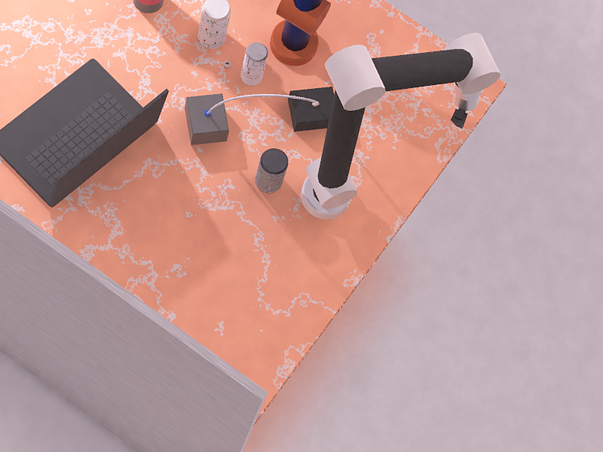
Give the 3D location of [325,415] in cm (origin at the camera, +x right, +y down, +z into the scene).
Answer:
(6.4, 51.4, 434.2)

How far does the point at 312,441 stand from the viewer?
14.141ft

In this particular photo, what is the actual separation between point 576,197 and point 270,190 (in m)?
1.25

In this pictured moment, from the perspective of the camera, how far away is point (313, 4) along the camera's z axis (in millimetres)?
3733

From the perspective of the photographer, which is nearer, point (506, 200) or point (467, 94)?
point (467, 94)

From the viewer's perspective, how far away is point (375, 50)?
4000 mm

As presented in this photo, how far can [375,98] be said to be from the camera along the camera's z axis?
3.22 meters

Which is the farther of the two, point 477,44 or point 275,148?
point 275,148

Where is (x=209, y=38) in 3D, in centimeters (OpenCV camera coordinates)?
(-22.4, -45.6, 388.4)

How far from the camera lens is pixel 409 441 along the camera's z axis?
434.8 centimetres

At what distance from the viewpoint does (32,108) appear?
3.80m

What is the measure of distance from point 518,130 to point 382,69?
159.8 cm

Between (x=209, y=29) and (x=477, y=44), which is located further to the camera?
(x=209, y=29)

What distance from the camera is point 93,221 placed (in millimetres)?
3733

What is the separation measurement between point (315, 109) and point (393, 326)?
0.85 m

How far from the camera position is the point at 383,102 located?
12.960 feet

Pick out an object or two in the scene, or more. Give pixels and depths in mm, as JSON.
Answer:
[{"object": "jar", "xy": [214, 23], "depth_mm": 3816}, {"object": "laptop", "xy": [74, 131], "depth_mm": 3796}]

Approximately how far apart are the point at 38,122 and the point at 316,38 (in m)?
0.71
